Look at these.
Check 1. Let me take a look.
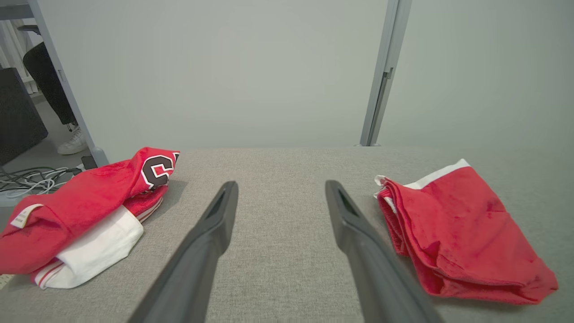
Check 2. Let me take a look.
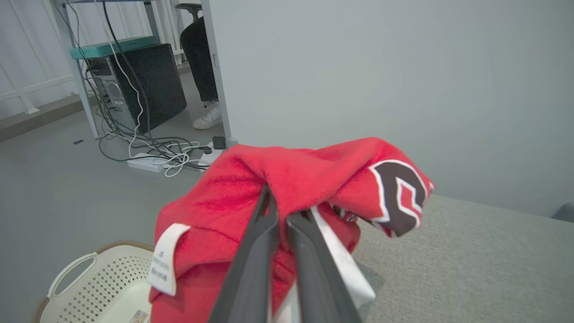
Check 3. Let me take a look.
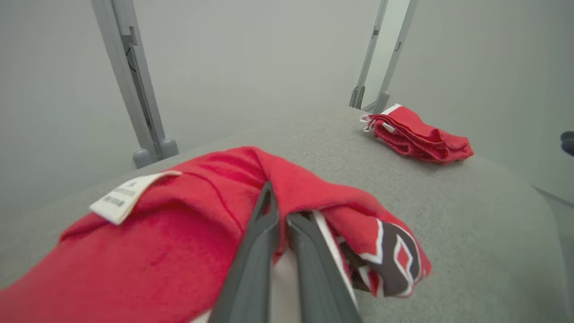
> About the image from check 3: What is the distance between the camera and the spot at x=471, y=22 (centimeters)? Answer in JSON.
{"answer_cm": 72.5}
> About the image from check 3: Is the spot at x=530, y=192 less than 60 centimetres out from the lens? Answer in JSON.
{"answer": true}
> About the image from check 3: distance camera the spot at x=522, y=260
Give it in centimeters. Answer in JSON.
{"answer_cm": 23.8}
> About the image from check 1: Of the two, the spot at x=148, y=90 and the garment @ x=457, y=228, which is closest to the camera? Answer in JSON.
{"answer": "garment @ x=457, y=228"}
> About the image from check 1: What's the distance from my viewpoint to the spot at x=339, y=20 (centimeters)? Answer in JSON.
{"answer_cm": 61.0}
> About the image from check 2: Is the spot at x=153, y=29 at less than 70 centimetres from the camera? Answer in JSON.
{"answer": false}
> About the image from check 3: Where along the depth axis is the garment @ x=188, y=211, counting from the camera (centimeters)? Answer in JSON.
{"answer_cm": 11.0}
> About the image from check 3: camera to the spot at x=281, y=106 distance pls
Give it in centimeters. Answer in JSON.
{"answer_cm": 84.0}
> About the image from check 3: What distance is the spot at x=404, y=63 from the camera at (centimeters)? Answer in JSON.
{"answer_cm": 94.2}
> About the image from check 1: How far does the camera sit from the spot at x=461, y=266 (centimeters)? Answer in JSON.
{"answer_cm": 19.4}
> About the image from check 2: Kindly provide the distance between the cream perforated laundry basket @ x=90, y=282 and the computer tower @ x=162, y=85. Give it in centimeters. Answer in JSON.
{"answer_cm": 135.5}
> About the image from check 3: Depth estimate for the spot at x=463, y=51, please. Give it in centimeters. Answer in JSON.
{"answer_cm": 77.8}
